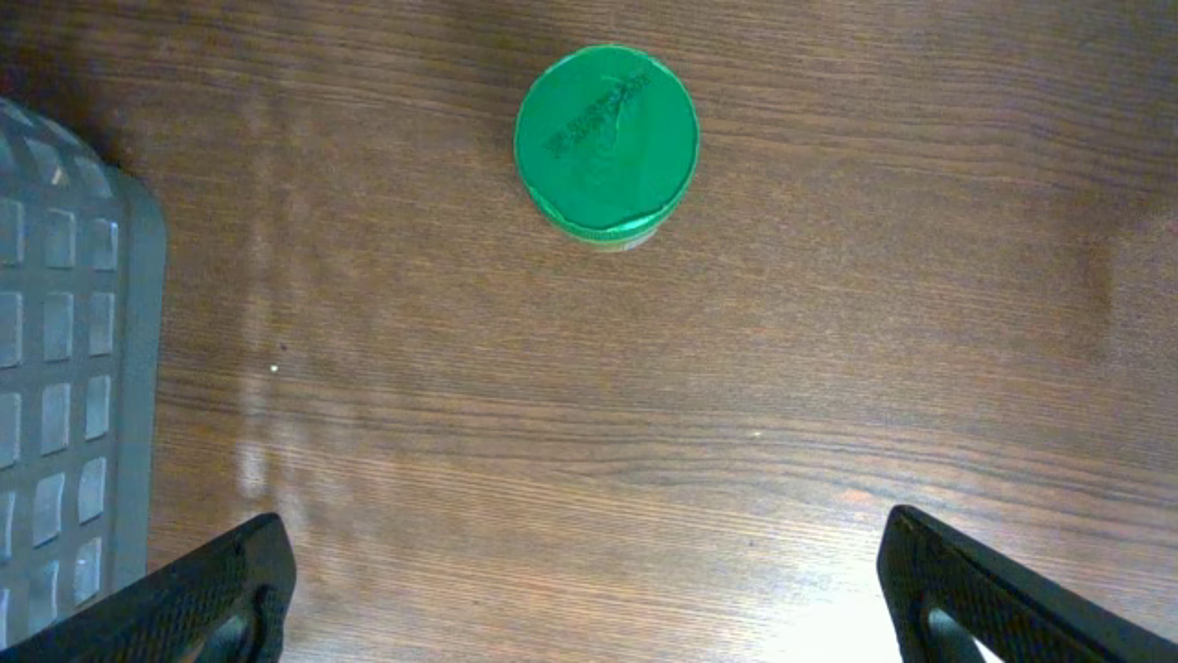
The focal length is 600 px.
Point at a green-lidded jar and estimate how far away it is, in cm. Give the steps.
Position in the image: (608, 126)
Edges: (551, 220), (661, 65)
Size in pixels = √((661 − 551)² + (220 − 65)²) = 190 px
Physical size ≈ 6.6 cm
Distance from the camera = focal length × physical size / size in pixels = 600 × 6.6 / 190 = 20.8 cm
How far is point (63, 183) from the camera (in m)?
0.23
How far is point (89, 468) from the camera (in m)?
0.25
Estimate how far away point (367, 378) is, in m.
0.30
